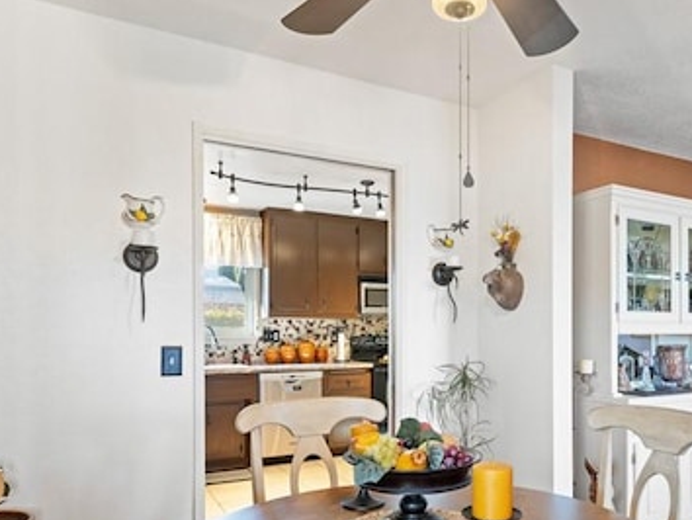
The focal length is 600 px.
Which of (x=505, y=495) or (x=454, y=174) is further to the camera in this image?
(x=454, y=174)

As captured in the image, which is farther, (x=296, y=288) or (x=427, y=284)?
(x=296, y=288)

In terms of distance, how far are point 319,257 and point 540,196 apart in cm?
370

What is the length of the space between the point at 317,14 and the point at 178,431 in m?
1.83

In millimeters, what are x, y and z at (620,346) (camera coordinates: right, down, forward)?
(1827, 572, 3701)

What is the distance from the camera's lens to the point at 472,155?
353 centimetres

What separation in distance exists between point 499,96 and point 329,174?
2.14 metres

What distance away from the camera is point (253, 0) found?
2600mm

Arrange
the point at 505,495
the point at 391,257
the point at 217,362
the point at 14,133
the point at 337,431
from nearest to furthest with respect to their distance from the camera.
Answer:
the point at 505,495
the point at 337,431
the point at 14,133
the point at 391,257
the point at 217,362

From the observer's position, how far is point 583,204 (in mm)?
3572

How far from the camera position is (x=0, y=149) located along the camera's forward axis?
2.62 m

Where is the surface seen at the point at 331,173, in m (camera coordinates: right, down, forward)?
(-0.08, -0.70, 5.14)

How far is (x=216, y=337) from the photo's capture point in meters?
6.21

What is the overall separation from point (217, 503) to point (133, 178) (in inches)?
104

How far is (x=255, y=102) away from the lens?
3.07 m

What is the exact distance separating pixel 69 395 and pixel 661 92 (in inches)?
128

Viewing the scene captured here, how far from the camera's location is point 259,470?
2.03 metres

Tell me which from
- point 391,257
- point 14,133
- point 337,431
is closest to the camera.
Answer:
point 337,431

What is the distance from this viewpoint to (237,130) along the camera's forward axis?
3.00m

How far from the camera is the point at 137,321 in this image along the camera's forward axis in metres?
2.72

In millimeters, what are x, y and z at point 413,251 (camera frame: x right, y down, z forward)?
(386, -41, 3305)

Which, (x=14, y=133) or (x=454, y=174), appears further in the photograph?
(x=454, y=174)

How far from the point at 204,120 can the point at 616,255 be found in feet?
7.57
